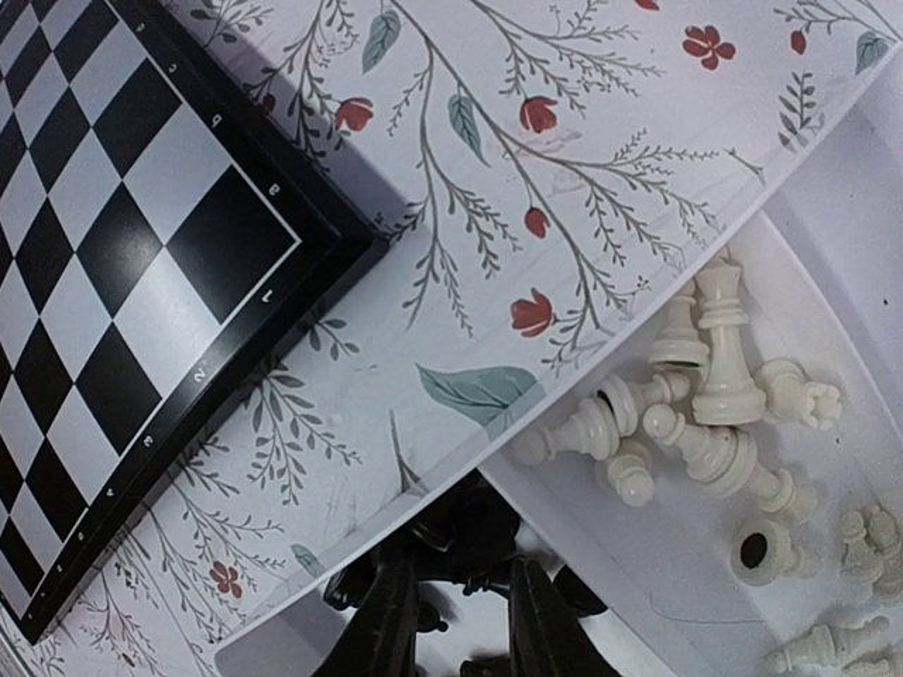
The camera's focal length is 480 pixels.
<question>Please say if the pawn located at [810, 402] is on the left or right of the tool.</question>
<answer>right</answer>
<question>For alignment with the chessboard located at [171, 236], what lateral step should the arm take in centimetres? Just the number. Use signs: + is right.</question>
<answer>-8.2</answer>
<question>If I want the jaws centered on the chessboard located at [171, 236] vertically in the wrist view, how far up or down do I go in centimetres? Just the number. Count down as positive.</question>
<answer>-6.2</answer>
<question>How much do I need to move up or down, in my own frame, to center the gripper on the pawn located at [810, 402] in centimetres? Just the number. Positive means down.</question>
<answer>-2.7</answer>
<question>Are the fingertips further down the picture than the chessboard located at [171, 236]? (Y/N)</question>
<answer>Y.</answer>
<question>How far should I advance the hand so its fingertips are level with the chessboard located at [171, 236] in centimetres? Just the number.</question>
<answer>5.9</answer>
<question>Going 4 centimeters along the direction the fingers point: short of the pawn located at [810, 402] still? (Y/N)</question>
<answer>N.</answer>
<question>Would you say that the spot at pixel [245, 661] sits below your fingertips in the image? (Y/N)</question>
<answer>Y.</answer>
